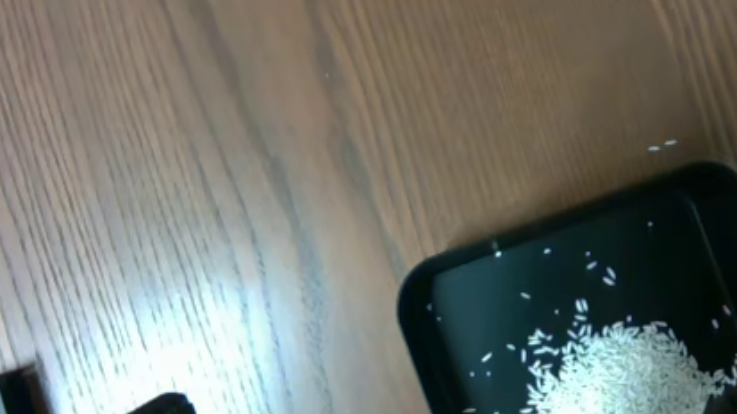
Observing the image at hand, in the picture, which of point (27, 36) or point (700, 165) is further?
point (27, 36)

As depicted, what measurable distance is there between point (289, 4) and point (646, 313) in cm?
26.2

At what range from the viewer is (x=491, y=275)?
0.308m

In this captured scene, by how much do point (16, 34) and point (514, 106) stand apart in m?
0.275

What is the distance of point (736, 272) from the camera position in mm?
288

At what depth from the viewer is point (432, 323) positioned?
308 mm

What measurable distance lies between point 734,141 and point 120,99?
34.4cm

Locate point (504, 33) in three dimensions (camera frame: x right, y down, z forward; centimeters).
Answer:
(7.7, -9.9, 32.2)

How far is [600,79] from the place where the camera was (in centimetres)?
31.5

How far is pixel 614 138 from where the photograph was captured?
0.312m

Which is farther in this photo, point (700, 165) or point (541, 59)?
point (541, 59)

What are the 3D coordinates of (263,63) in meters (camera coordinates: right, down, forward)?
(-0.057, -0.079, 0.331)

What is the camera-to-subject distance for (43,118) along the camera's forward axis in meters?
0.338

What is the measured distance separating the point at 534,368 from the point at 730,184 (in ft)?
0.464

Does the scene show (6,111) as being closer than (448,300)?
No

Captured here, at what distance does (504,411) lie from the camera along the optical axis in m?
0.301

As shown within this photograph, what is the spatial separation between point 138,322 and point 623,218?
0.267 m

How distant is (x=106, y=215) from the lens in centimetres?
33.0

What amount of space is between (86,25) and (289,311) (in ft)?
0.632

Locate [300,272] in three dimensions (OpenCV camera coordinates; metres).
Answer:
(-0.035, 0.035, 0.319)

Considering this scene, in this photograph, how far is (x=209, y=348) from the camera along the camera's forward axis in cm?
31.9
